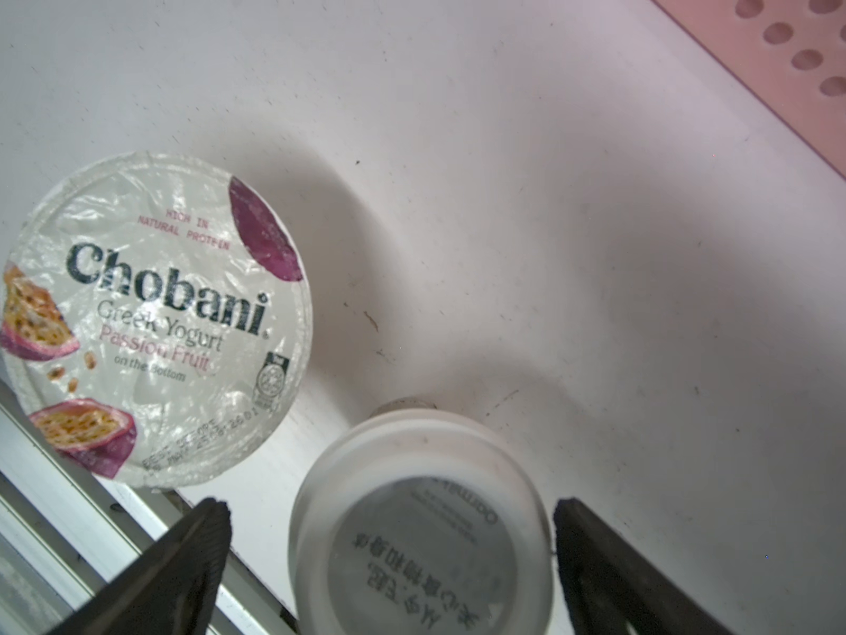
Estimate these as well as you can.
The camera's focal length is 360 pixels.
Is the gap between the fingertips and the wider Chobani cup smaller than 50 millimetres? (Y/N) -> N
